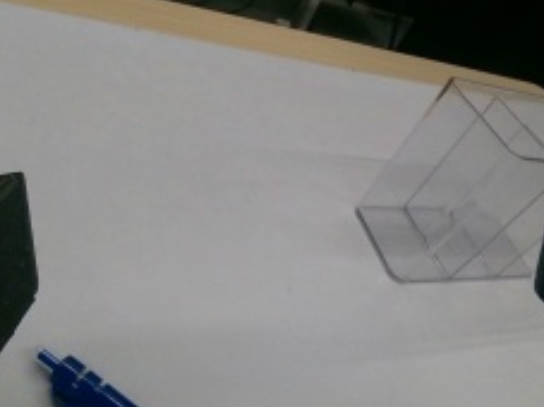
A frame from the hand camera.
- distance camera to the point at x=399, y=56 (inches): 23.7
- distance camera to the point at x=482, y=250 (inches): 11.9
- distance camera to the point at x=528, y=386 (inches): 11.4
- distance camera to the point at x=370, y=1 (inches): 97.0
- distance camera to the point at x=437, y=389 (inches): 10.4
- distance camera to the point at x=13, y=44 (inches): 12.3
